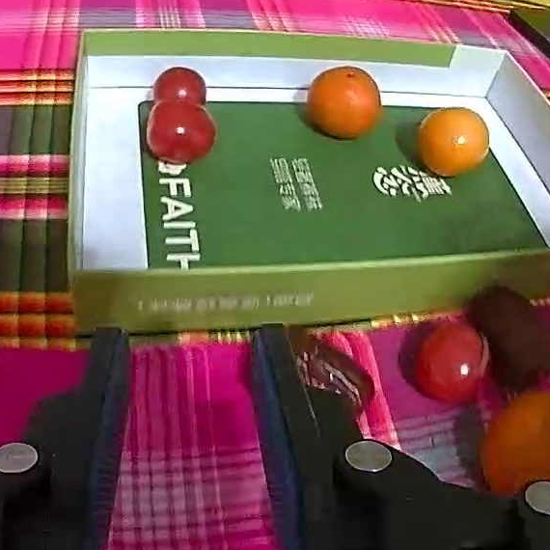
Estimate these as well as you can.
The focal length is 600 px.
<question>Reading across the image the way English is read, which one comes earlier, the round orange near (x=540, y=437) or the red tomato near (x=181, y=132)?</question>
<answer>The red tomato</answer>
<question>For a vector drawn from the round orange near (x=540, y=437) to the red tomato near (x=181, y=132) in image coordinates, does its horizontal component point left or right?</question>
<answer>Left</answer>
<question>Sorting objects by depth in ascending order, with depth measured from the camera, which comes last, the round orange near (x=540, y=437) or the red tomato near (x=181, y=132)?</question>
<answer>The red tomato</answer>
